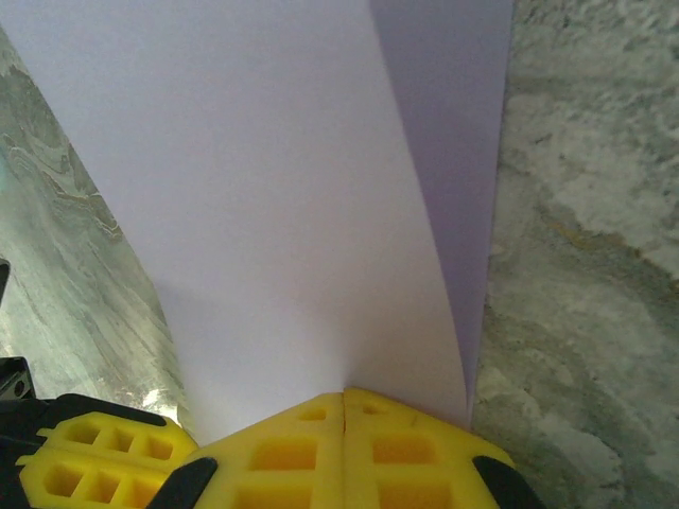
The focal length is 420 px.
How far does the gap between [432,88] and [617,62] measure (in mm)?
24

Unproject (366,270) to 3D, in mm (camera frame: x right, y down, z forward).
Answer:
(5, 3, 81)

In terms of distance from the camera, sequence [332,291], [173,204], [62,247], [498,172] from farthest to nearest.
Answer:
[62,247] > [173,204] > [332,291] > [498,172]

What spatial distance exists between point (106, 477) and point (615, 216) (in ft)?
0.503

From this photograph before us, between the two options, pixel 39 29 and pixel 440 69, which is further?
pixel 39 29

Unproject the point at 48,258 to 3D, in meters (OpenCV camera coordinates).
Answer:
(-0.149, 0.002, 0.209)

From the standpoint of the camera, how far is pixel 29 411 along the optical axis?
0.459ft

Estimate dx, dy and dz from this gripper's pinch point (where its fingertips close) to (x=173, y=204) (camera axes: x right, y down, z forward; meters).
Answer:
(-0.049, -0.050, 0.024)

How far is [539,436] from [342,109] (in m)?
0.065

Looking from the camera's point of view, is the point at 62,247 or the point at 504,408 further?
the point at 62,247

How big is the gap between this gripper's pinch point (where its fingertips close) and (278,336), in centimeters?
2.5

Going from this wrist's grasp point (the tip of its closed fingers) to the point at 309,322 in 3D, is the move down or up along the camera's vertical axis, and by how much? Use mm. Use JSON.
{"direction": "up", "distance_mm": 20}

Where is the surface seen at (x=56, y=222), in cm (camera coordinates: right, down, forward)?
(-12.9, -1.5, 18.7)

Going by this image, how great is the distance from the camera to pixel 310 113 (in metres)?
0.078

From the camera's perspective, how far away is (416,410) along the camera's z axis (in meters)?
0.079

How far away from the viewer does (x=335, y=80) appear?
0.239ft

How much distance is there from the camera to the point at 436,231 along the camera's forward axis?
6.9 centimetres

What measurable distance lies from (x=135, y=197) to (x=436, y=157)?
0.104 metres

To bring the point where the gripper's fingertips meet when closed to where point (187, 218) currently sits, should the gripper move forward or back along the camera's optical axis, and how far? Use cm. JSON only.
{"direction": "forward", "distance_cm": 2.2}

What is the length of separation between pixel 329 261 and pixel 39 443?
11.9 centimetres

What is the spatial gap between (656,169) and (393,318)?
4.7 centimetres

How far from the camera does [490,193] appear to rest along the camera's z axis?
6.2 cm

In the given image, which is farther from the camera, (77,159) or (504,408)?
(77,159)

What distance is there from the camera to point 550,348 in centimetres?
6.3

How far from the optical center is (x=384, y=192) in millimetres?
73

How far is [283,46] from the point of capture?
0.254ft

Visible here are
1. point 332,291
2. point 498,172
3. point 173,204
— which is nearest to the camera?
point 498,172
